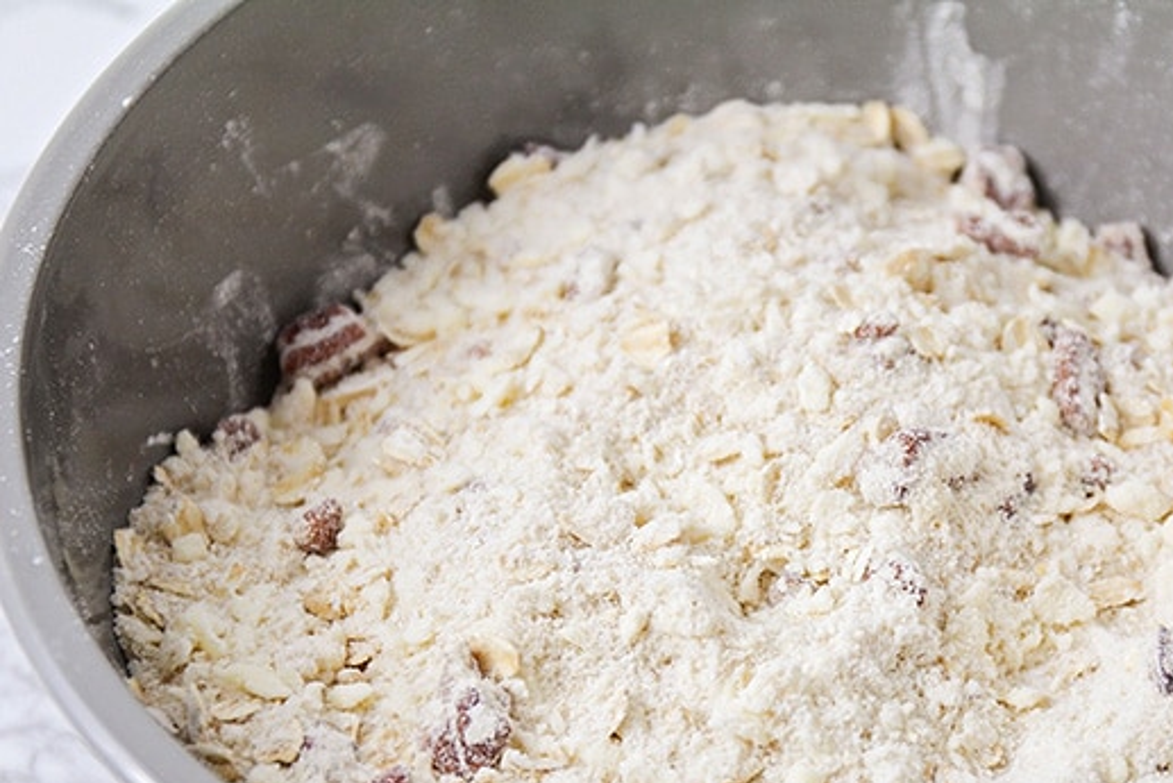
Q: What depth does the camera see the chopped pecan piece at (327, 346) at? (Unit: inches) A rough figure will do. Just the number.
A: 17
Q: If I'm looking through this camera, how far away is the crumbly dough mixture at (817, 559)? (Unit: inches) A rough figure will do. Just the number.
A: 16
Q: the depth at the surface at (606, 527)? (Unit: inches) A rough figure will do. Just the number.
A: 16
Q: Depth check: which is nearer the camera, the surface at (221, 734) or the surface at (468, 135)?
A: surface at (221, 734)
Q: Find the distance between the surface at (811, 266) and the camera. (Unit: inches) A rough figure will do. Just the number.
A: 17
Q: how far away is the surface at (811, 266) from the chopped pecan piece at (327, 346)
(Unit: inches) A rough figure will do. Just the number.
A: 3
